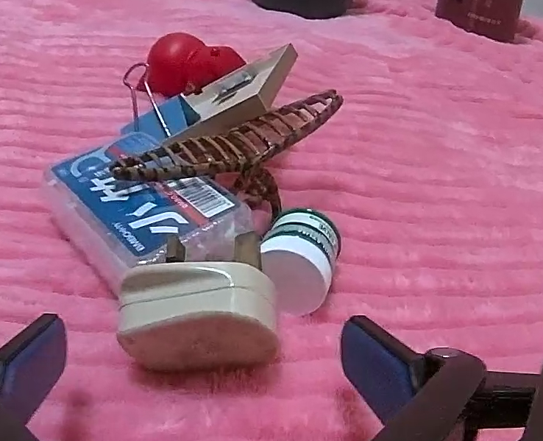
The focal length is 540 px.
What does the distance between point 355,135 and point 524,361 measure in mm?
177

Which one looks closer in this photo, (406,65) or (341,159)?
(341,159)

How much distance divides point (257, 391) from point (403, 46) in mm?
400

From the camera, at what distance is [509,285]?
0.796ft

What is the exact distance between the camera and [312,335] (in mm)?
201

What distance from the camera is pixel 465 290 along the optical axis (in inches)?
9.27

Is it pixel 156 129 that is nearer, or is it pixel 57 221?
pixel 57 221

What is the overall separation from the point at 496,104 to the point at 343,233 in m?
0.243

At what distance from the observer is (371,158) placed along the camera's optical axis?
1.025 feet

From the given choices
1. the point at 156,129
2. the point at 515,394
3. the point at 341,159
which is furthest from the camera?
the point at 341,159

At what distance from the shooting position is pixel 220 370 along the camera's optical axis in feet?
0.594

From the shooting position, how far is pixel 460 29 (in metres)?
0.581

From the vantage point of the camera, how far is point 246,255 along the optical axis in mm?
187

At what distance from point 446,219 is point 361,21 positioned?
346 millimetres

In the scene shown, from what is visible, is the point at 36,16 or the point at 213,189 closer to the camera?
the point at 213,189

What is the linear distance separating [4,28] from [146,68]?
0.163 m

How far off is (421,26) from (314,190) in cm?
38.6

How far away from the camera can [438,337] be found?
0.210 m

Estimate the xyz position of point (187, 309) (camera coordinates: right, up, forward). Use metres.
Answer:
(-0.024, -0.026, 0.159)

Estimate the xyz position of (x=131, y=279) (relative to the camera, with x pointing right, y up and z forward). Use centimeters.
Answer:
(-4.3, -1.9, 16.9)

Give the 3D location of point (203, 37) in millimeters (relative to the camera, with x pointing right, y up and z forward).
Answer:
(-55, 154, 447)

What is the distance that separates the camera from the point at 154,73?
0.351m

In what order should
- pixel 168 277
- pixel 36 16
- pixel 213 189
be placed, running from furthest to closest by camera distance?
pixel 36 16, pixel 213 189, pixel 168 277
